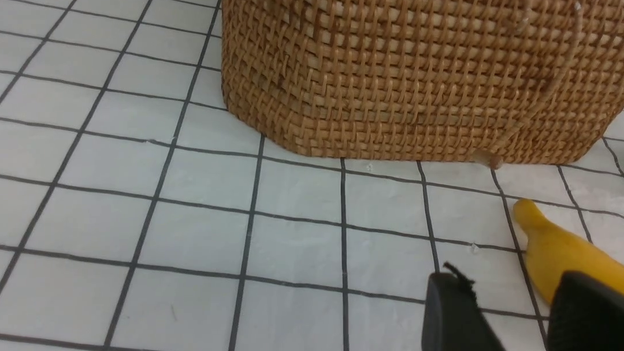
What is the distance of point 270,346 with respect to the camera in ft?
0.686

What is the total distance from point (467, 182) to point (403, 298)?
0.096 meters

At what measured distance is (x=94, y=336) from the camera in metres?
0.198

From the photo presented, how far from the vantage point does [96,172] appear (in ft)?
0.830

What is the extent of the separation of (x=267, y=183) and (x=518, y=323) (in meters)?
0.138

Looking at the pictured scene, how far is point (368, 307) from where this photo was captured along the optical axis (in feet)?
0.758

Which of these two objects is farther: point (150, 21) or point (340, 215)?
point (150, 21)

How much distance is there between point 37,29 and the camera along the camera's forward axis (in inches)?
12.61

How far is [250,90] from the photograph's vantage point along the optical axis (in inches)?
11.02

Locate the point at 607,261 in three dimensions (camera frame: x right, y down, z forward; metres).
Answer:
(0.135, 0.039, 0.242)

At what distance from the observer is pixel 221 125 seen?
294mm

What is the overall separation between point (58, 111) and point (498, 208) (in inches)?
9.63

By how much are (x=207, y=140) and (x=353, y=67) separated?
8.9cm

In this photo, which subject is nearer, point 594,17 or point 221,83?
point 594,17

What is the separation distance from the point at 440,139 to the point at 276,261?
0.121m

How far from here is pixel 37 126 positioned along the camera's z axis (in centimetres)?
26.5

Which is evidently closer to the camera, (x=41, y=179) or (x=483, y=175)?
(x=41, y=179)

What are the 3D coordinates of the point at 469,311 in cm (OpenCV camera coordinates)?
(2.8, 2.5, 9.5)

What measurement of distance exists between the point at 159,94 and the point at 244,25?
0.236 ft

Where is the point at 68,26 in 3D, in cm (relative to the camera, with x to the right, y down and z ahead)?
(-15.3, -9.4, 33.0)

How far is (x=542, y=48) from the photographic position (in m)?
0.261
